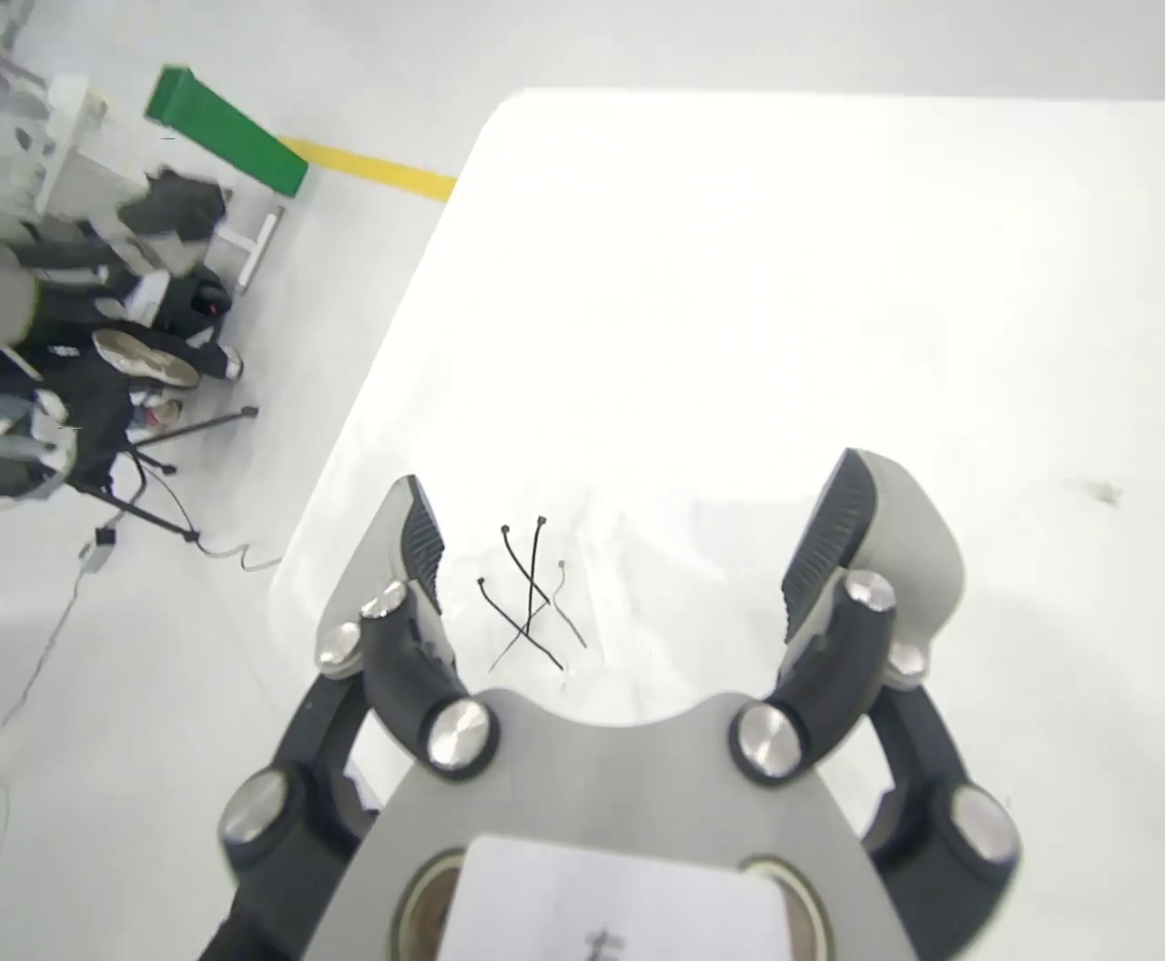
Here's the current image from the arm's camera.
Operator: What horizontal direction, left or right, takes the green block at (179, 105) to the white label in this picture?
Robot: right
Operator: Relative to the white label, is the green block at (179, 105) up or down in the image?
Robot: up
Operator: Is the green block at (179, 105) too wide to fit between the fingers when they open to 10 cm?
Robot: Yes
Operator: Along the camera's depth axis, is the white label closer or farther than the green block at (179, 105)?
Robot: closer
